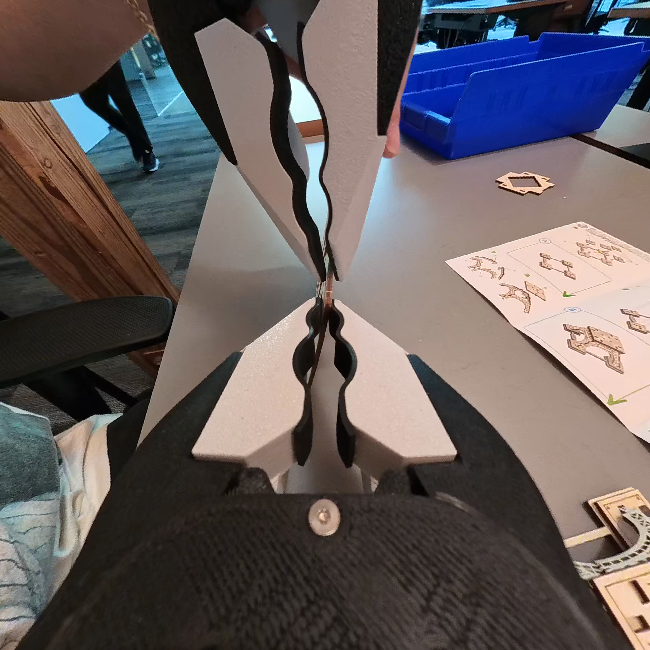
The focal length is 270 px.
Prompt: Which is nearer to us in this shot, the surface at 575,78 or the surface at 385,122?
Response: the surface at 385,122

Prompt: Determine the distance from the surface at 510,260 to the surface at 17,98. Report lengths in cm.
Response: ~44.2 centimeters

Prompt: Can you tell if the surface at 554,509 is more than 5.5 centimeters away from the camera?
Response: yes

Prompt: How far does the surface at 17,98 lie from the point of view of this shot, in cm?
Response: ~22.1 centimeters

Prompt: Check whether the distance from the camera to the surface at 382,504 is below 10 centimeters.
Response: yes

